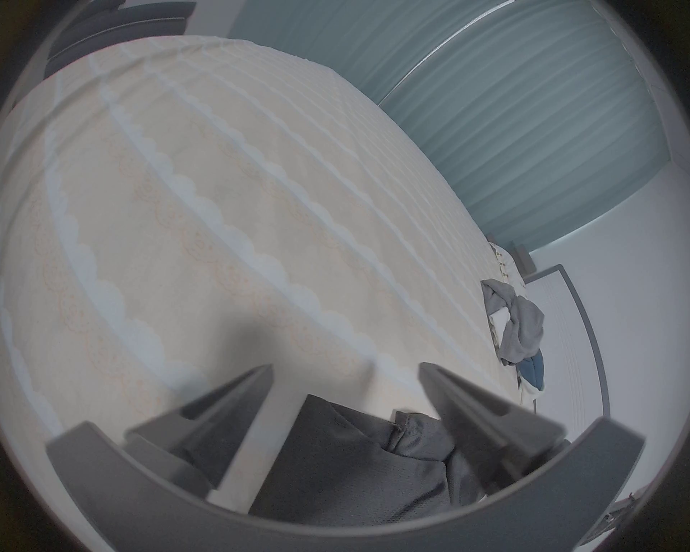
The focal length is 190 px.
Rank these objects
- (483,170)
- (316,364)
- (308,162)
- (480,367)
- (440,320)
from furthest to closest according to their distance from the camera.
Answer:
(483,170)
(480,367)
(440,320)
(308,162)
(316,364)

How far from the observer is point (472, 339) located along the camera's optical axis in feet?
0.881

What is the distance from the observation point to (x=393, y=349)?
150mm

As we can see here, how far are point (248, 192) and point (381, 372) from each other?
16.9cm

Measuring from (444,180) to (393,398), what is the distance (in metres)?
1.090

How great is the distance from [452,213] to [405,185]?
1.115 feet

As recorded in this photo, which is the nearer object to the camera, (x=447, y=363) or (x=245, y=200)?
(x=245, y=200)

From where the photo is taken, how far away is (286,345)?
0.101 m

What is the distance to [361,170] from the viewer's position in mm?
244

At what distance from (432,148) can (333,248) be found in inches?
53.37

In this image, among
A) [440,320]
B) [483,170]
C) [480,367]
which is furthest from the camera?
[483,170]

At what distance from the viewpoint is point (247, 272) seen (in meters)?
0.103

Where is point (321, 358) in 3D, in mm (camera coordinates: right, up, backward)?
(-14, -51, -110)

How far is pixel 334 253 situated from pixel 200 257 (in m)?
0.096

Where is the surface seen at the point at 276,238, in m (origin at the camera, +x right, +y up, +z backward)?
(-0.047, 0.026, -0.123)

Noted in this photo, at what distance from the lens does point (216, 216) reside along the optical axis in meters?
0.102

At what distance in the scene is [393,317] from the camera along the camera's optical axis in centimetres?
16.5

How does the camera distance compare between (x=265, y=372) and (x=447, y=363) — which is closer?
(x=265, y=372)

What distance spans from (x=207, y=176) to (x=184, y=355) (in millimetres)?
117

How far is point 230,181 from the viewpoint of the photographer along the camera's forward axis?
0.379 feet

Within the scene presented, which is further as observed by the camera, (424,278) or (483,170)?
(483,170)

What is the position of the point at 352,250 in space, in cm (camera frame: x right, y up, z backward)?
(0.8, 2.3, -16.5)

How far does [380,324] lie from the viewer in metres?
0.152
